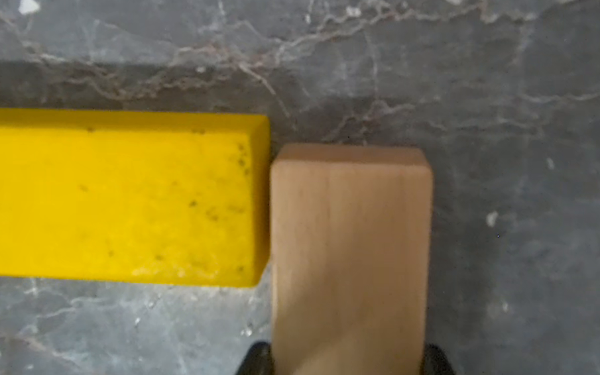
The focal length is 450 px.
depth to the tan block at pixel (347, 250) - 8.2 cm
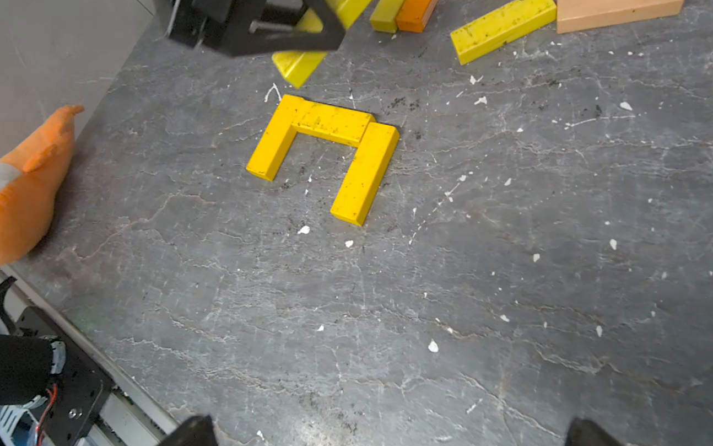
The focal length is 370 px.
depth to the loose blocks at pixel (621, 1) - 27.9 cm
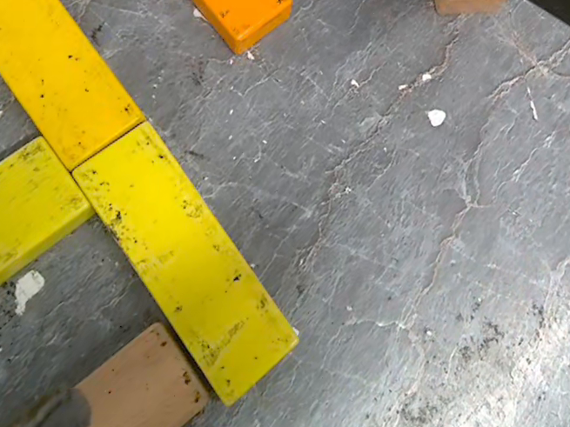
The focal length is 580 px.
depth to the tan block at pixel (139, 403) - 20.1 cm
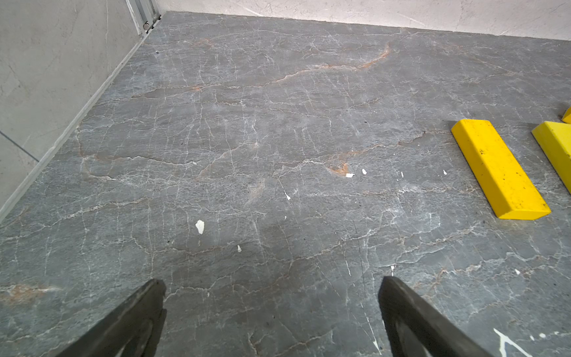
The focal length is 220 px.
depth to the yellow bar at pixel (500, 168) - 19.4 cm
